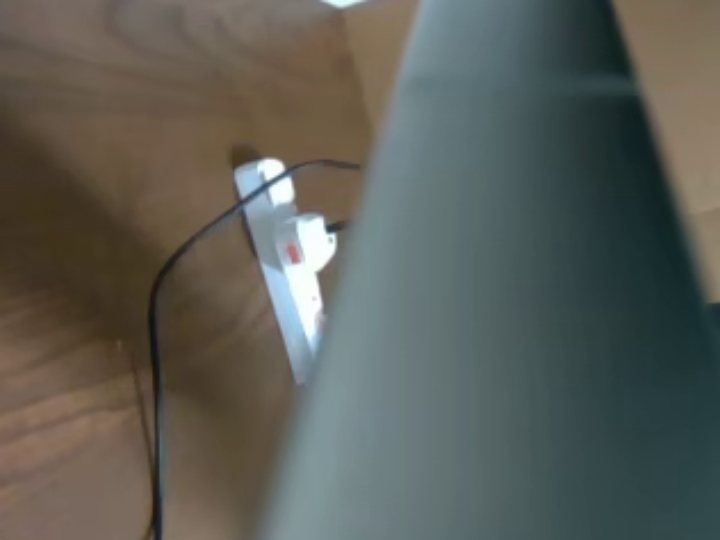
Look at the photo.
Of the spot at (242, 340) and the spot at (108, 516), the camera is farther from the spot at (242, 340).
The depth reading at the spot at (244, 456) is 0.61 m.
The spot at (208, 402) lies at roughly 0.58 m from the camera.
